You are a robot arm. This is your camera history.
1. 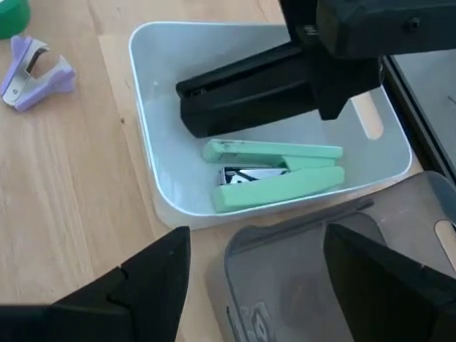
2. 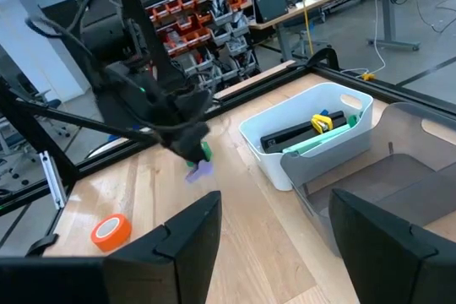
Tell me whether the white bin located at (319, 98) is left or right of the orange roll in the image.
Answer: Right.
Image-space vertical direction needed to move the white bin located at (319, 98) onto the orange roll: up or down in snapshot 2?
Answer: Down.
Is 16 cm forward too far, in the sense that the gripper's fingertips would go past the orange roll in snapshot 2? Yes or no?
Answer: No.
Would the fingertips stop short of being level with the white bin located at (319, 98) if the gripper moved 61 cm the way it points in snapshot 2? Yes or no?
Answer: No.
